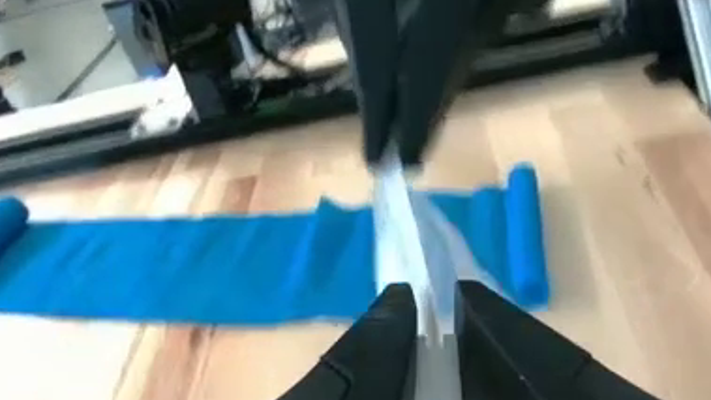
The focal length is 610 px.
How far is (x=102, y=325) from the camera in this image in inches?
14.99

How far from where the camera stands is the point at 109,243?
1.489ft

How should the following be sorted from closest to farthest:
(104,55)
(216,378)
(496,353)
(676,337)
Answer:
1. (496,353)
2. (676,337)
3. (216,378)
4. (104,55)

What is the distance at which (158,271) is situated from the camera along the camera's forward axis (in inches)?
16.09

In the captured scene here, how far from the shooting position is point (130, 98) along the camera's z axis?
0.629 metres

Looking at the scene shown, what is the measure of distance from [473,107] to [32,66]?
12.825 ft

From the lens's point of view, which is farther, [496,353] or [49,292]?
[49,292]

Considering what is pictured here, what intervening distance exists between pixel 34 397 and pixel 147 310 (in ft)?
0.248

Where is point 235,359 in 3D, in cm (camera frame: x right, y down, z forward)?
(-6.4, 8.5, 32.6)

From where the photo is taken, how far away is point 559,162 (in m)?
0.389

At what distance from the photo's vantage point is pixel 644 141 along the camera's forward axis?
0.382 m

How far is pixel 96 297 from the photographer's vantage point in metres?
0.402

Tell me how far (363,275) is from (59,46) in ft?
13.637

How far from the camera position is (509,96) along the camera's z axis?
473 mm

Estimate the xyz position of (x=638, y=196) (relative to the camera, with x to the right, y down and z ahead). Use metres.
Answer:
(0.162, -0.002, 0.343)

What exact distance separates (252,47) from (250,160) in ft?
0.347

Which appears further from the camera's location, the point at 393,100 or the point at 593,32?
the point at 593,32

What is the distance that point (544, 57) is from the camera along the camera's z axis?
0.477m

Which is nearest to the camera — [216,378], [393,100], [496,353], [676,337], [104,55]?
[496,353]

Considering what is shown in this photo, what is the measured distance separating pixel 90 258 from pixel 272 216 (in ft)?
0.456

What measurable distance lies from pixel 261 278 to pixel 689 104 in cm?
30.4

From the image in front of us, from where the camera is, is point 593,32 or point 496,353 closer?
point 496,353

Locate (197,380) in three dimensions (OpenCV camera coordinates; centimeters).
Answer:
(-8.3, 9.5, 32.2)
